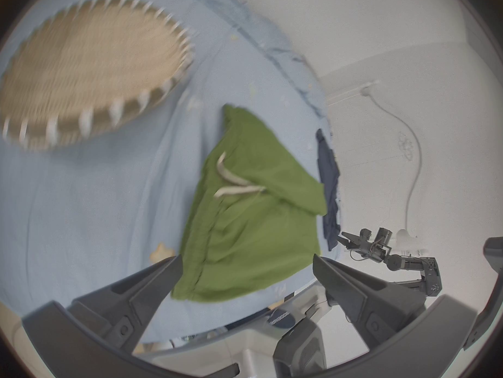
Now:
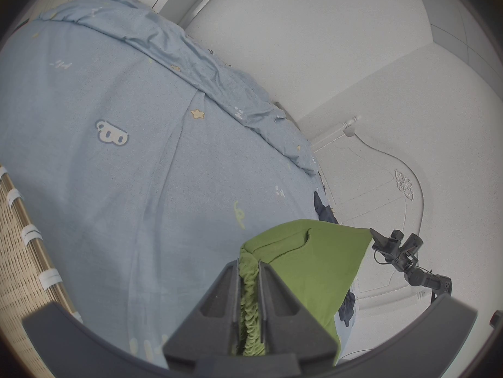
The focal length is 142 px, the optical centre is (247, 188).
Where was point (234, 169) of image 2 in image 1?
[254, 70]
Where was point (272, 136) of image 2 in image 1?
[286, 68]
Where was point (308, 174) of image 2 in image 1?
[317, 113]
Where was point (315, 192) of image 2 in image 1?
[320, 129]
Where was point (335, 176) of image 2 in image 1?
[344, 127]
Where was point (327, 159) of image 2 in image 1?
[339, 112]
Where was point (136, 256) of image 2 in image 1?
[200, 72]
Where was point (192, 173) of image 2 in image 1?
[229, 59]
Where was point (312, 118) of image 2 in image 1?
[334, 76]
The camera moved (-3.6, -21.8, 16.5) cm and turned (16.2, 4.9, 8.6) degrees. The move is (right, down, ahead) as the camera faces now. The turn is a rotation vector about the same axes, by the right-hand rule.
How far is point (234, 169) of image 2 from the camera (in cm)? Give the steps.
In image 1: (254, 70)
Lens distortion: too large to triangulate
Depth ≈ 30.1 cm
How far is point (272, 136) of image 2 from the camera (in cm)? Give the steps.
In image 1: (286, 68)
Lens distortion: too large to triangulate
Depth ≈ 53.1 cm
